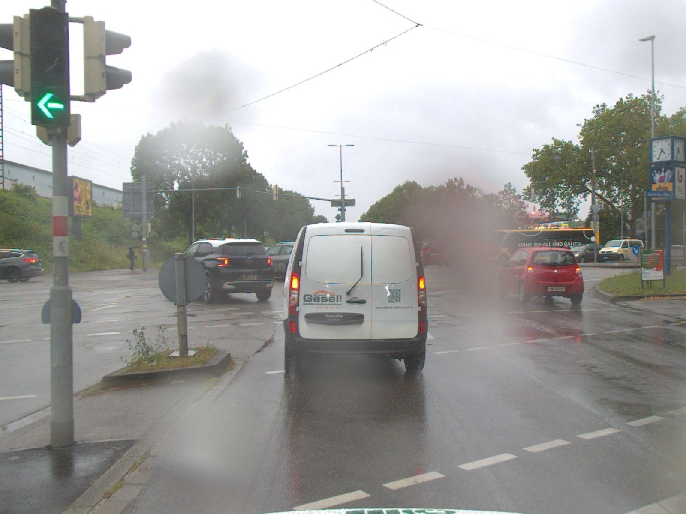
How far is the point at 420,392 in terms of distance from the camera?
7.62 m

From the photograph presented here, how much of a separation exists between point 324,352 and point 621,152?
7334cm

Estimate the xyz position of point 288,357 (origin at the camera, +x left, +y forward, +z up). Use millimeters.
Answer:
(610, 7759, -1072)

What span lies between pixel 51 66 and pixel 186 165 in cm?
6814

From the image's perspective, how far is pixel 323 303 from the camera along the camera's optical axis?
25.5ft

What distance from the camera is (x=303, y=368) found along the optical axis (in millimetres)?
7734

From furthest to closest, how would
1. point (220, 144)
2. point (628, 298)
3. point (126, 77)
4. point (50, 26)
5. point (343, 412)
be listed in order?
point (220, 144) > point (628, 298) > point (343, 412) > point (126, 77) > point (50, 26)

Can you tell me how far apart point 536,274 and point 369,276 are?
10906 mm

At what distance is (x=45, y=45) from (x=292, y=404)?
4306 millimetres

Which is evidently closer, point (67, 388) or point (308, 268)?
point (67, 388)

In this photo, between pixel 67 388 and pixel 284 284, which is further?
pixel 284 284

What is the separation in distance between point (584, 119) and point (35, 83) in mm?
80082

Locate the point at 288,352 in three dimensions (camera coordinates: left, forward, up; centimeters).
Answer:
(60, 772, -102)

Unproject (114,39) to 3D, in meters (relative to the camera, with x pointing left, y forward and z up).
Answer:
(1.77, 5.42, 1.61)

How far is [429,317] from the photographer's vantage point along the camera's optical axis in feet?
26.0

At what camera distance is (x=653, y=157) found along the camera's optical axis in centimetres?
2739

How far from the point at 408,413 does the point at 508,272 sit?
1287 centimetres

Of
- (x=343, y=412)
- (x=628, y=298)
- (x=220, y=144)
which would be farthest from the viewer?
(x=220, y=144)

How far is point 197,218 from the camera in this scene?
223ft

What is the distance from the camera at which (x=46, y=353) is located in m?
5.11

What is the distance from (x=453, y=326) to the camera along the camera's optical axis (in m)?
7.89

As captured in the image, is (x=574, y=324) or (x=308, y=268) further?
(x=574, y=324)

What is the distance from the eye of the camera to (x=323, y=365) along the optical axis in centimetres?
773
